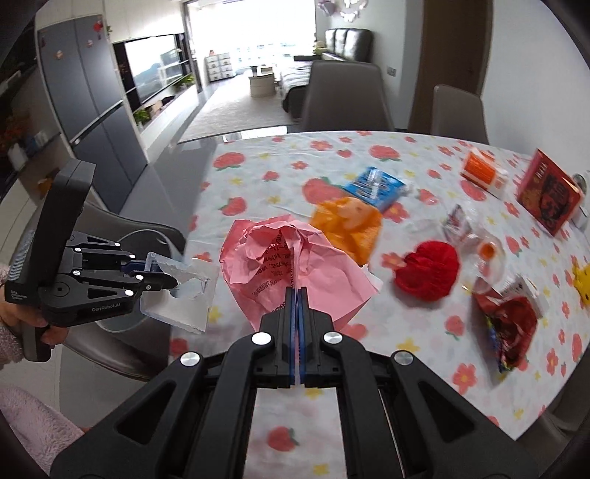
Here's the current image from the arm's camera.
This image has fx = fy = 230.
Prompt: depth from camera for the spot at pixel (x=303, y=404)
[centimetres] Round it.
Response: roughly 20 centimetres

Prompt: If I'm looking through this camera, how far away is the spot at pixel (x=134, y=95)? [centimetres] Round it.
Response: roughly 183 centimetres

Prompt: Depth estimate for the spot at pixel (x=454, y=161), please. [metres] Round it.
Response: roughly 0.49 metres

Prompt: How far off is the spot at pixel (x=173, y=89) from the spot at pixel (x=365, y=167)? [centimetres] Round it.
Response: roughly 454 centimetres

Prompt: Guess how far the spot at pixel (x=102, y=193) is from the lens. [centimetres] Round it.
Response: roughly 131 centimetres

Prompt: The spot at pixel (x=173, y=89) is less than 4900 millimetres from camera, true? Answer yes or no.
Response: yes

